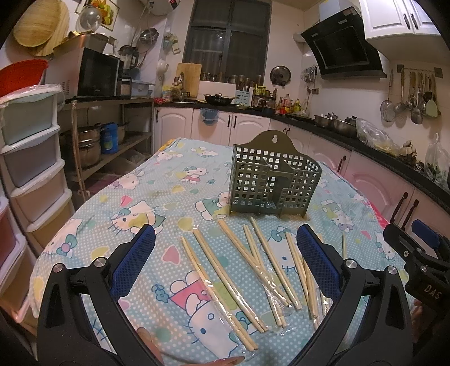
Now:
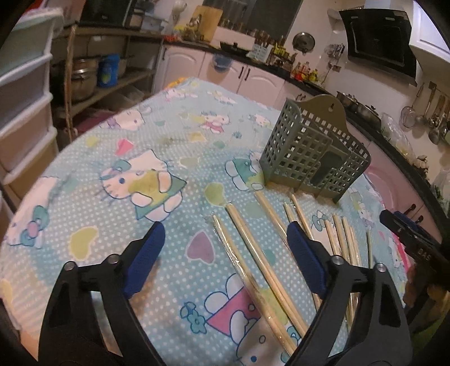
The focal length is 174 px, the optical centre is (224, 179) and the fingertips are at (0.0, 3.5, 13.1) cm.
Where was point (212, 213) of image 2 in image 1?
[182, 235]
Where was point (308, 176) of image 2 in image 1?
[264, 200]
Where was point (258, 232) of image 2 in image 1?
[216, 245]
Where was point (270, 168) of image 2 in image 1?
[230, 201]
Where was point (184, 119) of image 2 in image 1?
[169, 176]
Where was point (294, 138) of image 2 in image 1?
[237, 173]
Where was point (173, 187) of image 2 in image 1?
[157, 222]
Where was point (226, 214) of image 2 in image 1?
[192, 236]
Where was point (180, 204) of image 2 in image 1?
[160, 231]
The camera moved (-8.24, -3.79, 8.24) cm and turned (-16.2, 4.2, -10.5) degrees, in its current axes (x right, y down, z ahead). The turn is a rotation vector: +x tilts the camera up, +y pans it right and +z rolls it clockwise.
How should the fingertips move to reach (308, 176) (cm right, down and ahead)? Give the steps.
Same point in image 1: (264, 200)
Lens distortion: too large to triangulate
Depth: about 25.7 cm
Right of the camera: about 13.6 cm
Down from the camera: about -0.6 cm
Offset = (right, down, depth) - fingertips = (13.6, -0.6, 25.7) - (0.0, 3.5, 13.1) = (13.6, -4.1, 12.6) cm
Is that point where the fingertips would close? no
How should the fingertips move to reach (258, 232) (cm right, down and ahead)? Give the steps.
Same point in image 1: (216, 245)
Lens distortion: small
Corrected for the turn = (216, 245) rotated by (16.2, -4.2, 10.5) degrees = (197, 190)
Disparity in x = 197 - 258 = -61 px
Pixels from centre = 197 - 224 = -27 px
Depth = (focal length * move right - pixels from centre * move ahead) / disparity = (174 * (-8.24) - (-27) * 8.24) / (-61) = (-1433.76 - (-222.48)) / (-61) = -1211.28 / (-61) = 19.9 cm
Right of the camera: about 4.0 cm
Down from the camera: about 6.3 cm
Offset = (right, down, depth) - fingertips = (4.0, 6.3, 19.9) - (0.0, 3.5, 13.1) = (4.0, 2.8, 6.8) cm
Is that point where the fingertips would close? no
